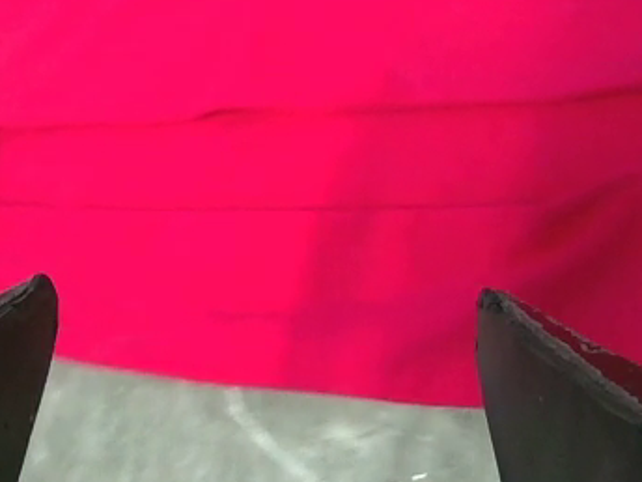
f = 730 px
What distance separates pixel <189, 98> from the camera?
37.1 centimeters

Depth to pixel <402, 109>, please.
31.1 centimeters

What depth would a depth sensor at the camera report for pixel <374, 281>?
30.4 centimeters

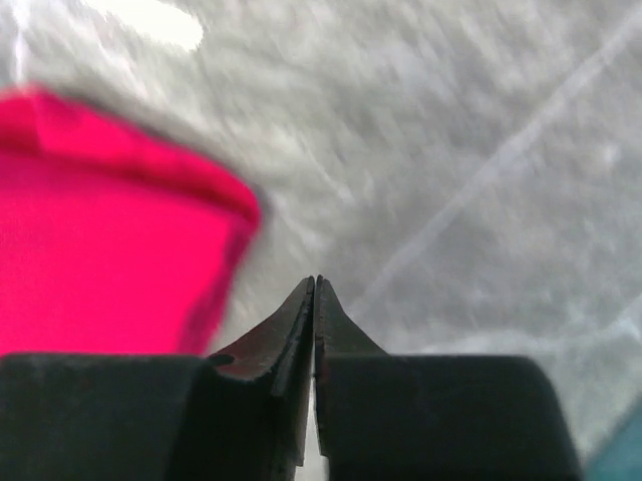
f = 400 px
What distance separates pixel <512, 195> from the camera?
16.0 centimeters

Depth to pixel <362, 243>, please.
15.9 centimeters

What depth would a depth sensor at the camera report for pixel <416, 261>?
16.6 centimeters

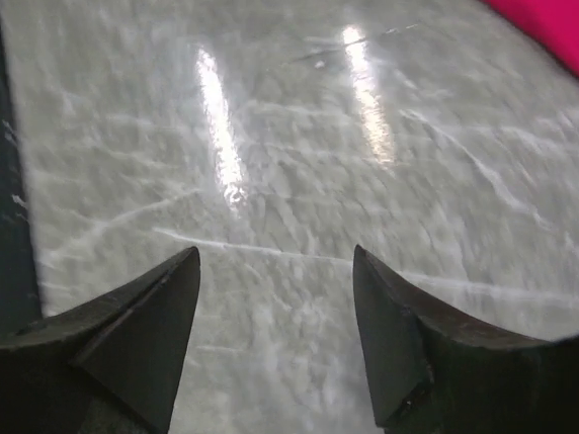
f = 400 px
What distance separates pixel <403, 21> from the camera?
27.8 centimeters

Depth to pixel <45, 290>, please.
31.7 centimeters

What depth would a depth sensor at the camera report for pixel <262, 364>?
28.4 centimeters

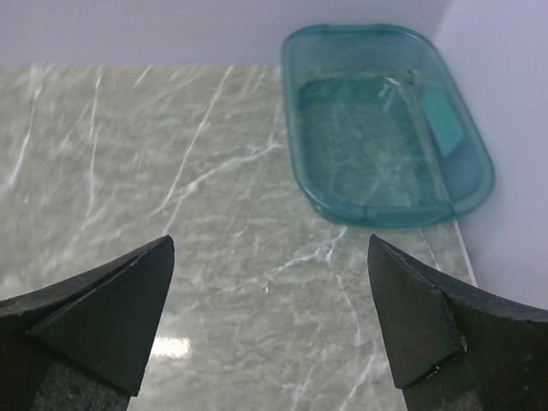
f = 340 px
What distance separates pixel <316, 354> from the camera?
37.5 centimeters

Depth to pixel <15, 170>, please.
49.1 centimeters

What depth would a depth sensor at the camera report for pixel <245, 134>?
53.5 centimeters

